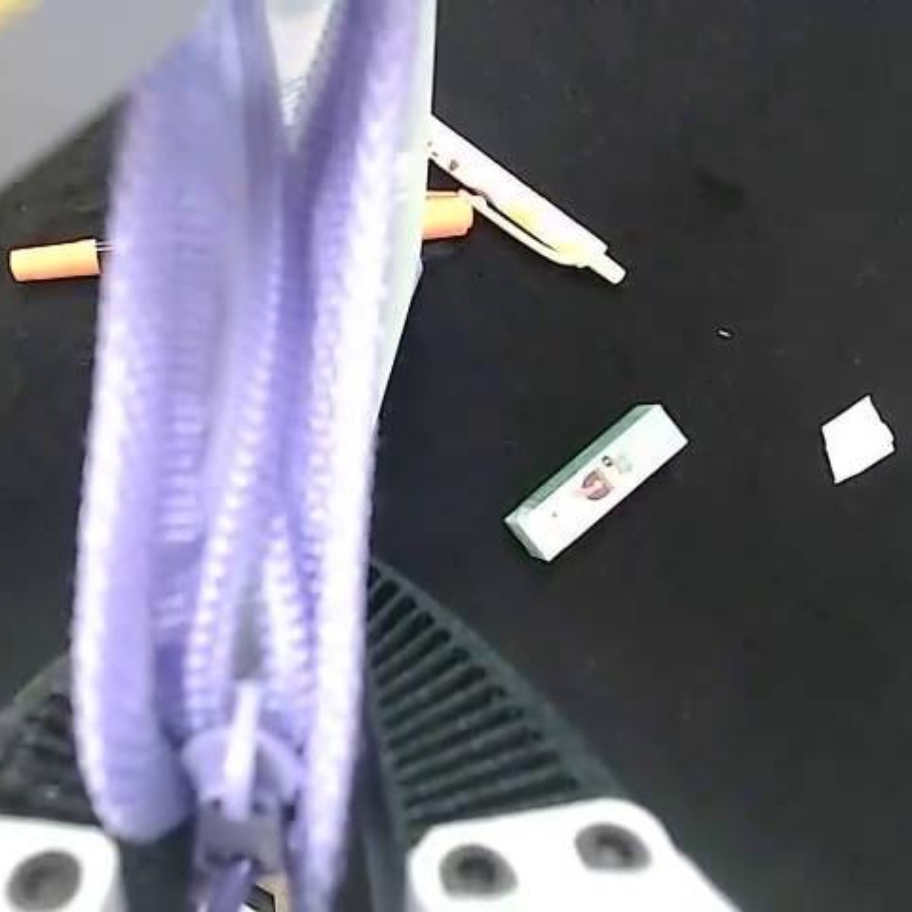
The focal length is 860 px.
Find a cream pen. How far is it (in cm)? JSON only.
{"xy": [531, 200], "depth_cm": 27.6}
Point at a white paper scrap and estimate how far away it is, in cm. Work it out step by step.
Position in the image: (857, 436)
Endpoints: (827, 459), (882, 422)
Apparent size = √((882 − 827)² + (459 − 422)²) = 66 px
Physical size ≈ 2.4 cm
Distance = focal length × physical size ÷ apparent size = 860 × 2.4 ÷ 66 = 31.3 cm
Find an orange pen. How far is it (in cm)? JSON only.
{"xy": [54, 261], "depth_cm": 26.8}
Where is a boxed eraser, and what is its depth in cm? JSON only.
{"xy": [595, 483], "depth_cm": 27.6}
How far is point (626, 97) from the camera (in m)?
0.286
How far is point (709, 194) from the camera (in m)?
0.289
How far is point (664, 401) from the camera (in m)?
0.288
